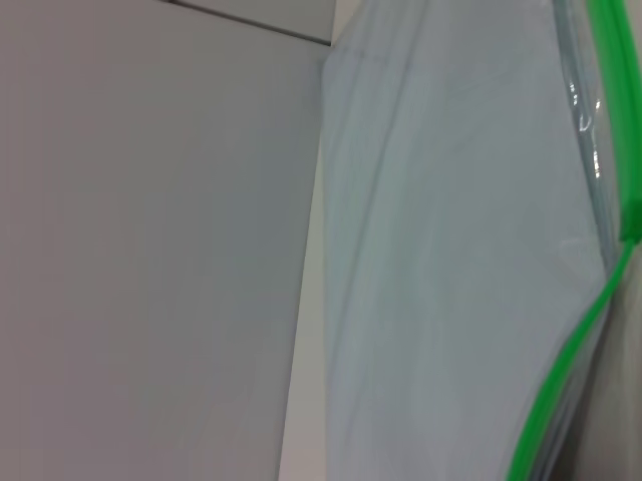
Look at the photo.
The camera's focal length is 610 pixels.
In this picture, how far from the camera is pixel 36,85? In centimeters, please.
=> Roughly 37.7 cm from the viewpoint.
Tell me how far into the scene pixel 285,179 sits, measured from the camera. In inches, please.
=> Close to 17.3 in.
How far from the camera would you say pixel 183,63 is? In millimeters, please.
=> 409 mm, roughly.
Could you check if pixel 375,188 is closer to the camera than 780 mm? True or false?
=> true
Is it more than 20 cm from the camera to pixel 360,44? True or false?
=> true
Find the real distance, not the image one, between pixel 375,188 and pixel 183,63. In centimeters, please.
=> Looks like 15.5 cm.
